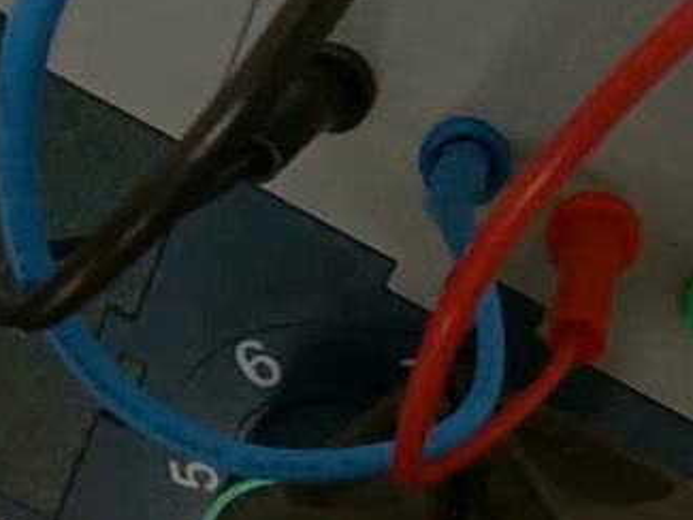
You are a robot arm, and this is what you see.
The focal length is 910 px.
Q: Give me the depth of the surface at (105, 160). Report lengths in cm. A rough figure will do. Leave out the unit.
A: 15
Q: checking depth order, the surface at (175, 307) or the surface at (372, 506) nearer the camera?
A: surface at (372, 506)
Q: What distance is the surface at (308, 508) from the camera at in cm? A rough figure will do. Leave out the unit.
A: 8
